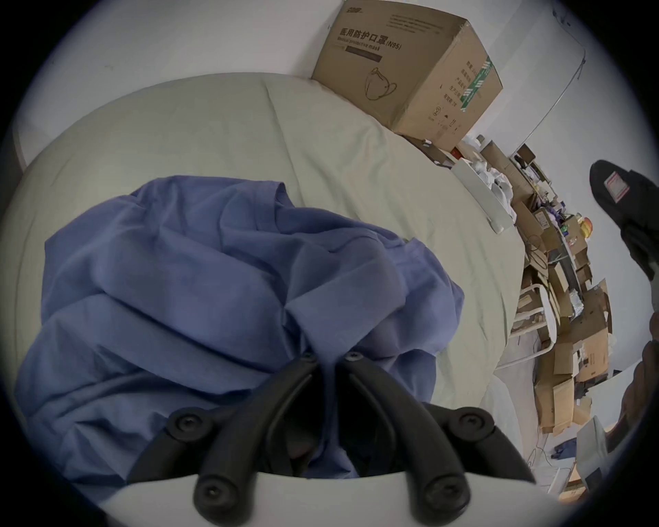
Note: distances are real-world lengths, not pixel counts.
(1) Report the point-to-point distance between the spot at pixel x=181, y=371 and the spot at pixel x=433, y=399.
Solution: about 22 cm
(2) Which is nearest the camera out of the spot at pixel x=204, y=161 and the spot at pixel x=435, y=240?
Solution: the spot at pixel x=204, y=161
(3) What's the range from the camera to the spot at pixel x=424, y=236?
Solution: about 26 cm
(4) Not the pixel distance, the real one: how far is the spot at pixel x=302, y=278 from the spot at pixel x=435, y=240?
Solution: about 23 cm
